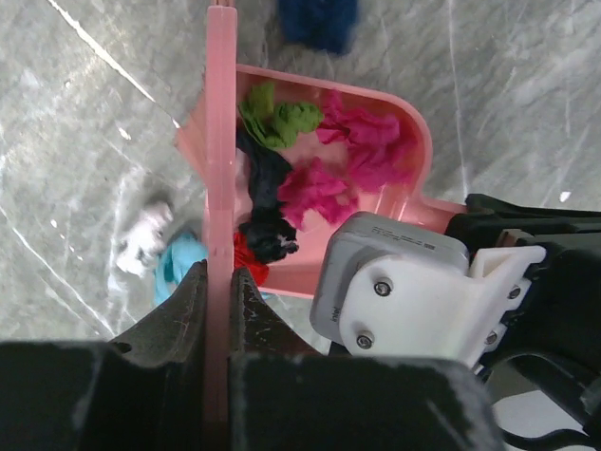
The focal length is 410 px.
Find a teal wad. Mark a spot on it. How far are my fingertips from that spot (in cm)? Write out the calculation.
Where the fingertips would meet: at (225, 273), depth ≈ 14.9 cm
Teal wad: at (178, 262), depth ≈ 26.5 cm
Forward = object depth - fingertip depth = 26.5 - 14.9 = 11.6 cm
Right of the fingertips ≈ -3.5 cm
Down from the fingertips ≈ 0.6 cm
Distance = √(forward² + right² + down²) = √(11.6² + (-3.5)² + 0.6²) = 12.1 cm
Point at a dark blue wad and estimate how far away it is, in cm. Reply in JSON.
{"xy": [316, 18], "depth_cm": 21.2}
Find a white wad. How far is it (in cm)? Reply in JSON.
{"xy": [145, 237], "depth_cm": 27.3}
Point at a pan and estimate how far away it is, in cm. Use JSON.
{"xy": [383, 198], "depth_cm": 26.2}
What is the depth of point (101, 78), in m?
0.221
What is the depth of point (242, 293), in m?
0.112
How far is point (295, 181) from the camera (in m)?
0.254
